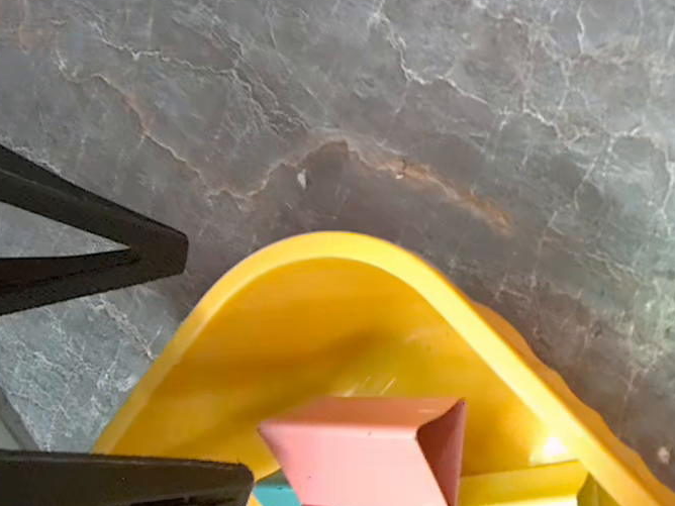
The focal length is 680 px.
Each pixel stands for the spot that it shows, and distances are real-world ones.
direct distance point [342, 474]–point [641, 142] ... 12.6 centimetres
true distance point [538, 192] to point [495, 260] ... 2.5 centimetres
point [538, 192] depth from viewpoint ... 21.3 centimetres
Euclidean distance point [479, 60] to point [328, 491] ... 13.7 centimetres
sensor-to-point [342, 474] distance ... 19.7 centimetres
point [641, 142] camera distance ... 19.4 centimetres
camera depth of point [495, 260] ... 21.9 centimetres
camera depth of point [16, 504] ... 15.9 centimetres
